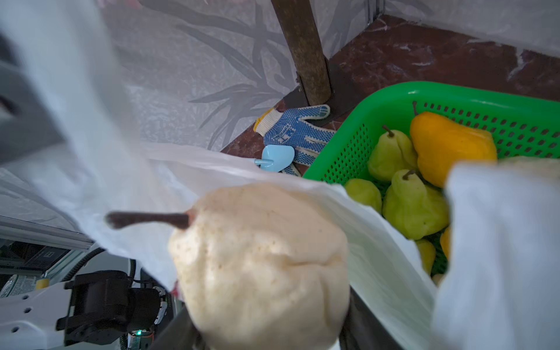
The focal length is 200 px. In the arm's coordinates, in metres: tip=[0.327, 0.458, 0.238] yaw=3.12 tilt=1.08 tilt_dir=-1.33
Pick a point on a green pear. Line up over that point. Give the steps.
Green pear: pixel (393, 156)
Where the gripper would land: (274, 288)
Gap right in the picture ≈ 0.098 m
Gap up in the picture ≈ 0.149 m
Picture right, in the arm's axes = (cos(yaw), sin(yaw)) = (cos(3.12), sin(3.12)) = (-1.000, 0.022)
Picture up, in the arm's axes = (-sin(yaw), cos(yaw)) = (-0.022, -1.000)
Move = gap right × picture right + gap up × picture up = 0.098 × (-1.000, 0.022) + 0.149 × (-0.022, -1.000) = (-0.101, -0.147) m
New position = tip + move = (0.327, 0.458) + (-0.101, -0.147) = (0.226, 0.311) m
Length of the move = √((-0.101)² + (-0.147)²) = 0.178 m
Lined up before moving (within 0.02 m)? 0.178 ≥ 0.02, so no
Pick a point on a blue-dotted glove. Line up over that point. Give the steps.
Blue-dotted glove: pixel (284, 128)
Where the gripper would land: (274, 288)
Gap right in the picture ≈ -0.074 m (measured in the arm's xy plane; from this camera angle, the point appears right of the landing spot)
Gap up in the picture ≈ 0.315 m
Picture right, in the arm's axes = (cos(yaw), sin(yaw)) = (cos(3.12), sin(3.12)) = (-1.000, 0.022)
Picture up, in the arm's axes = (-sin(yaw), cos(yaw)) = (-0.022, -1.000)
Move = gap right × picture right + gap up × picture up = -0.074 × (-1.000, 0.022) + 0.315 × (-0.022, -1.000) = (0.067, -0.317) m
New position = tip + move = (0.327, 0.458) + (0.067, -0.317) = (0.394, 0.141) m
Length of the move = √(0.067² + (-0.317)²) = 0.324 m
Lined up before moving (within 0.02 m)? 0.324 ≥ 0.02, so no
